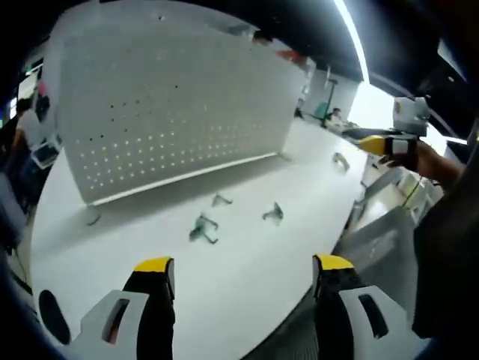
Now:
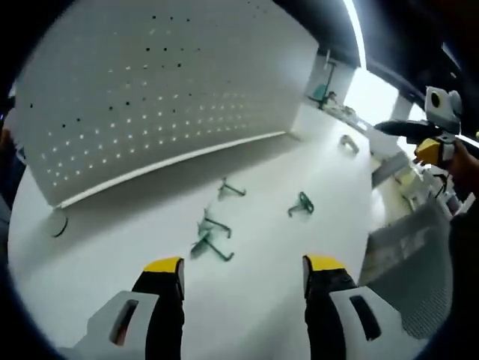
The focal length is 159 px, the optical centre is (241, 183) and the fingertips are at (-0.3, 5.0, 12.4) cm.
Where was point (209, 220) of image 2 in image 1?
[203, 217]
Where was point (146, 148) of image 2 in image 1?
[153, 170]
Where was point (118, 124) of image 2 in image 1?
[133, 153]
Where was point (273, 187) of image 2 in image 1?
[255, 199]
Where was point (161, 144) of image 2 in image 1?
[163, 168]
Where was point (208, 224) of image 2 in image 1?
[202, 220]
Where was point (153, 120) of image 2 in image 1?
[159, 150]
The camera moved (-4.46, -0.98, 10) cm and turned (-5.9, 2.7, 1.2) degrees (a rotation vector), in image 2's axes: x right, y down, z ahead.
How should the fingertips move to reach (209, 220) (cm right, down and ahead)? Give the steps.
In image 1: (203, 217)
Lens distortion: too large to triangulate
Depth by eye ≈ 19.9 cm
Right of the camera ≈ -4.2 cm
Down from the camera ≈ 4.7 cm
From the fingertips = (right, down, depth) - fingertips = (-4.2, 4.7, 19.9) - (-0.3, 5.0, 12.4) = (-3.9, -0.3, 7.5) cm
Would closing now pinch that exact spot? no
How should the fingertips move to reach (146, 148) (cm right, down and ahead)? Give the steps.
In image 1: (153, 170)
Lens distortion: too large to triangulate
Depth by eye ≈ 22.3 cm
Right of the camera ≈ -15.6 cm
Down from the camera ≈ -5.8 cm
From the fingertips = (right, down, depth) - fingertips = (-15.6, -5.8, 22.3) - (-0.3, 5.0, 12.4) = (-15.3, -10.8, 9.9) cm
Would closing now pinch that exact spot? no
